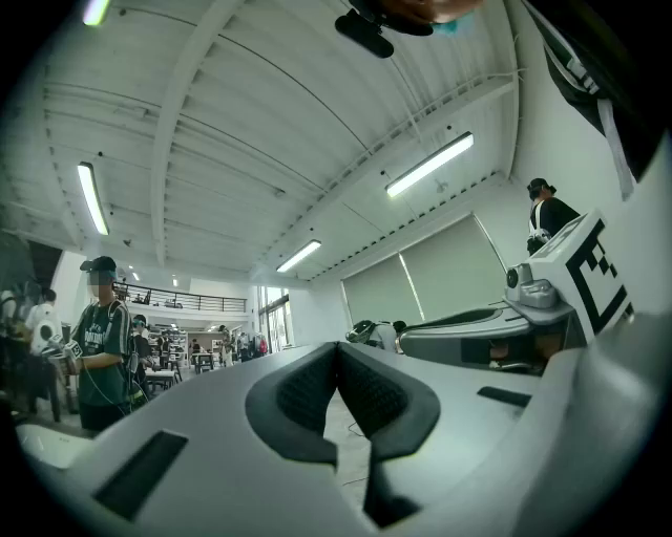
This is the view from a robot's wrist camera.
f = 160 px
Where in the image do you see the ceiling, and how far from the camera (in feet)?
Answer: (263, 126), 4 ft
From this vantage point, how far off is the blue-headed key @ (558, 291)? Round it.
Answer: This photo doesn't show any blue-headed key.
